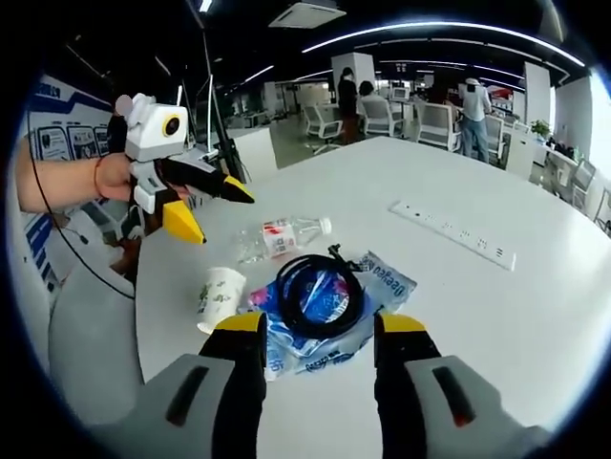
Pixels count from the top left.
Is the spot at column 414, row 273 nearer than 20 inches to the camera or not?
yes
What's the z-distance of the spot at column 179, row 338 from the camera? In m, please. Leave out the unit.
0.215
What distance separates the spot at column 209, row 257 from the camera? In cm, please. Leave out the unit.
36.5
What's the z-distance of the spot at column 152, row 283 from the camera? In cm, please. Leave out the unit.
31.2
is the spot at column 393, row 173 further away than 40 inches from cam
no
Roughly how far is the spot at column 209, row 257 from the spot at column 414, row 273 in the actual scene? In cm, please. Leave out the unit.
37.8
